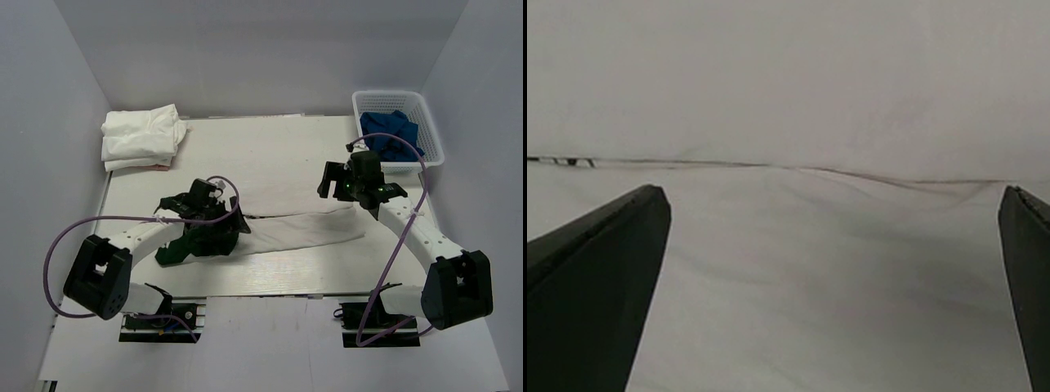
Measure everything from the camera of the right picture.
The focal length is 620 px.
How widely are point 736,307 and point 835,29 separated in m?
0.138

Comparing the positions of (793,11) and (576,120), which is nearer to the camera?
(793,11)

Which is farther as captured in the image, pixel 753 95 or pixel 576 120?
pixel 576 120

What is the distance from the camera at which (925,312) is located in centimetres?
26.8

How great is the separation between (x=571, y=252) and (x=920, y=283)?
0.187 metres

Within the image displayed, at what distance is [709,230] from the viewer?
0.301 metres

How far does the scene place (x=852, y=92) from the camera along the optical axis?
26.1 centimetres

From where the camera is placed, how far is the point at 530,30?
0.317 meters

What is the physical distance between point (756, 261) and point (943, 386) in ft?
0.327

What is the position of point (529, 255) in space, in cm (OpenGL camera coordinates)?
(-4.1, -0.9, -10.4)

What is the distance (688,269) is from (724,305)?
2.5cm

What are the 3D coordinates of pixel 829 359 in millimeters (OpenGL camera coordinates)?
(19, -74, -290)

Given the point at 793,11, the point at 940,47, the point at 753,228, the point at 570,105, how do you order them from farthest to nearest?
the point at 570,105 > the point at 753,228 > the point at 793,11 > the point at 940,47

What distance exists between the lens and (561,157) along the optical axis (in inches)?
12.80

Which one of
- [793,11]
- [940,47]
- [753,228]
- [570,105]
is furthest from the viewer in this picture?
[570,105]

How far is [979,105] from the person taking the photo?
0.795ft

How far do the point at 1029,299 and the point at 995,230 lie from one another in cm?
13.1

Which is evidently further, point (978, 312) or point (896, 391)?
point (896, 391)

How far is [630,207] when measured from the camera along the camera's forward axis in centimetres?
13.1

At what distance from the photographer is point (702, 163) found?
0.296 metres

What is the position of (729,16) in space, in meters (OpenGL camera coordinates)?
(-0.026, 0.080, -0.275)

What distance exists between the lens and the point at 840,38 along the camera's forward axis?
10.18 inches

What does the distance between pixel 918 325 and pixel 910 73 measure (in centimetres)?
10.8
